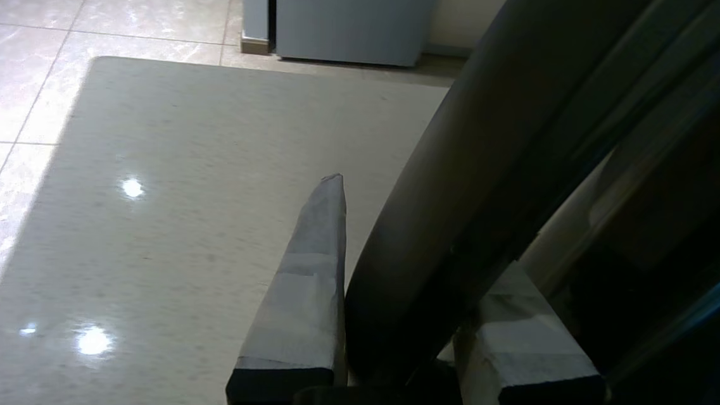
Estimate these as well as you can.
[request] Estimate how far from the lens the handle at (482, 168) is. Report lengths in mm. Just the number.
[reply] 72
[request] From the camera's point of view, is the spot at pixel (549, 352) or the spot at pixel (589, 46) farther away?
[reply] spot at pixel (549, 352)
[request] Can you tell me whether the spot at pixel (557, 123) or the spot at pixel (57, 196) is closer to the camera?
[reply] spot at pixel (557, 123)
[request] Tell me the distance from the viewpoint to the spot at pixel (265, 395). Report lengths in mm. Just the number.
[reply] 69
